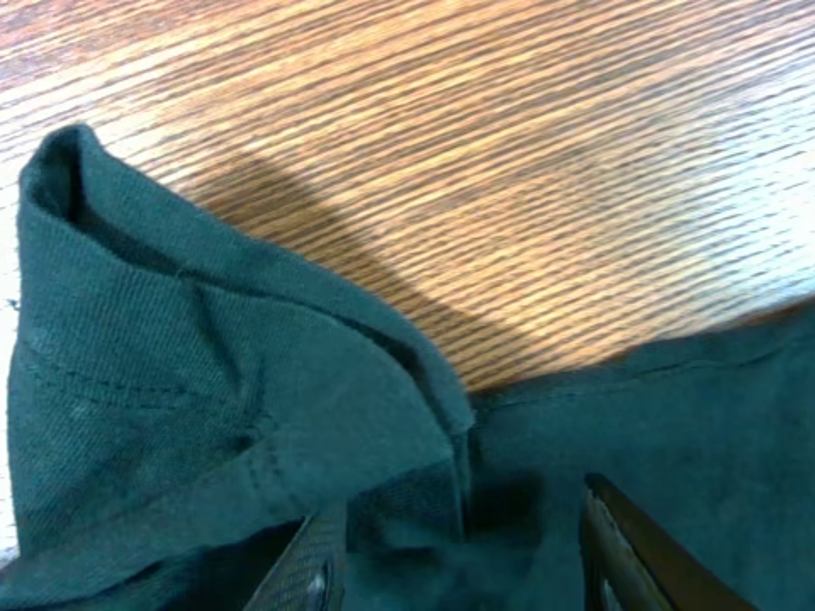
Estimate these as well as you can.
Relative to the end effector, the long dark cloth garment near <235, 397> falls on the left.
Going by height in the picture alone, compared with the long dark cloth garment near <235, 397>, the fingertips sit lower.
